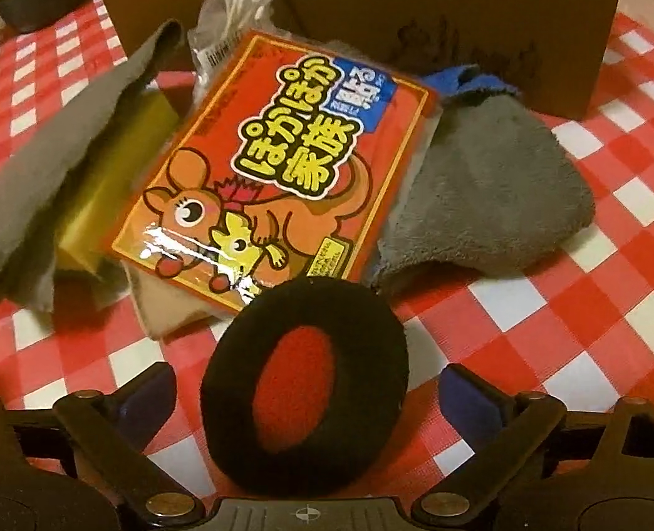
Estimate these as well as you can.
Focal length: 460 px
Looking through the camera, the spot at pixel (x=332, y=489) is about 0.158 meters away.
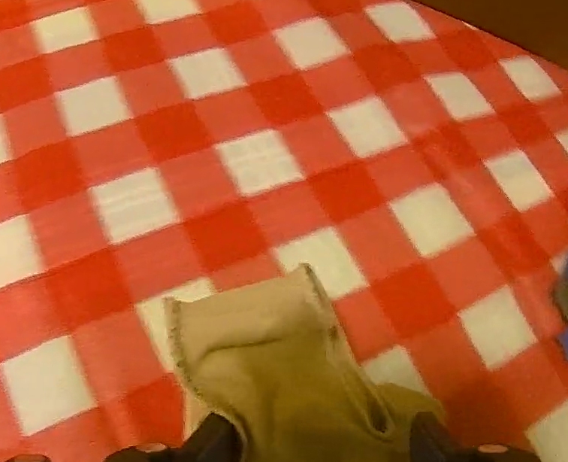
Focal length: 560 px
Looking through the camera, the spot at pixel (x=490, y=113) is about 0.261 meters away.
